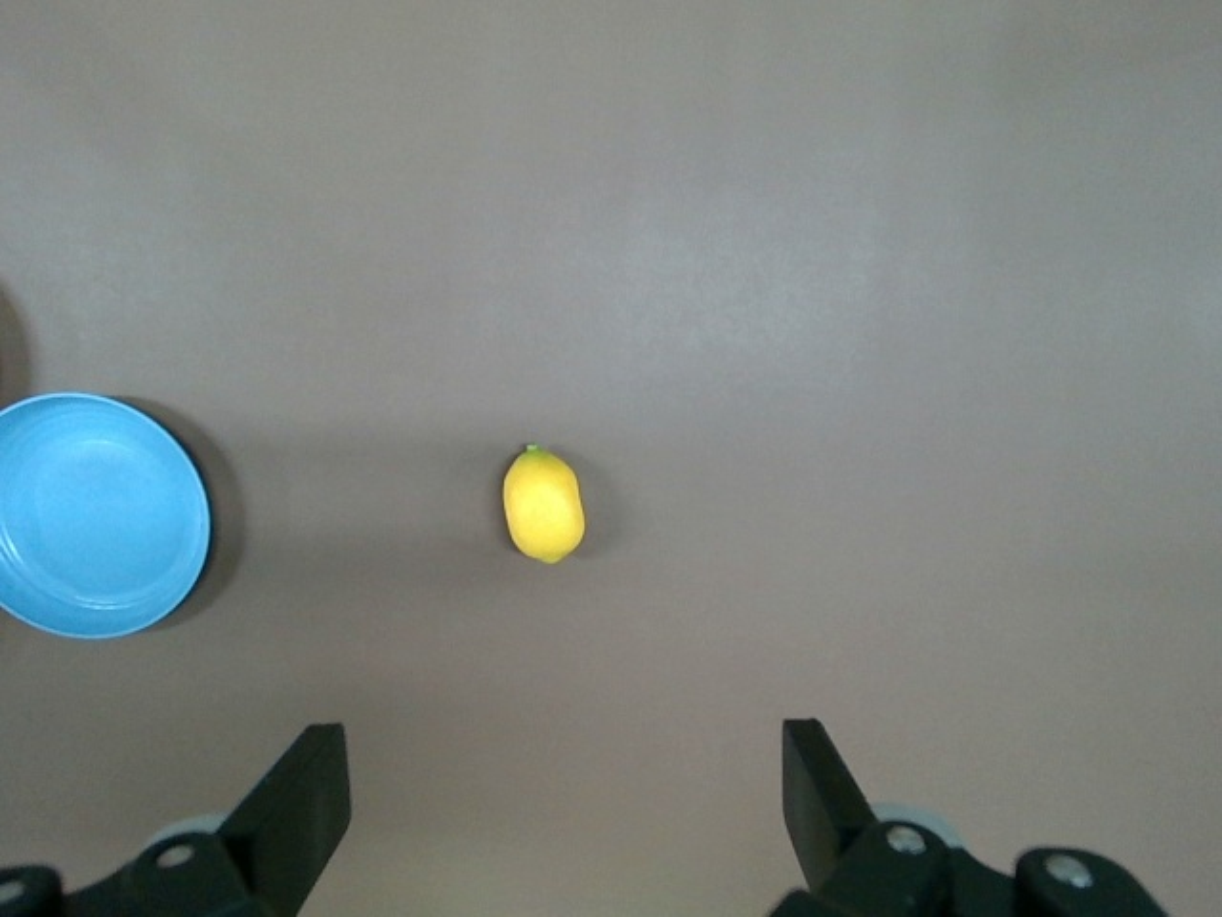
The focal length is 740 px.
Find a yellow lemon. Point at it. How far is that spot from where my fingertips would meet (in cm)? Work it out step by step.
Where the fingertips would meet: pixel (566, 730), depth ≈ 16.4 cm
Yellow lemon: pixel (543, 503), depth ≈ 54.7 cm
Ahead = object depth - fingertip depth = 54.7 - 16.4 = 38.3 cm
Right of the fingertips ≈ -4.3 cm
Down from the fingertips ≈ -2.9 cm
Straight-line distance = √(ahead² + right² + down²) = √(38.3² + (-4.3)² + (-2.9)²) = 38.6 cm
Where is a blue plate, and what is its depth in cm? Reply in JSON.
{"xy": [96, 514], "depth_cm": 58.6}
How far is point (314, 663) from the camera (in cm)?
62.1
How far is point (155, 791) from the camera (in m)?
0.632
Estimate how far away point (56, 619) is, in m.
0.586
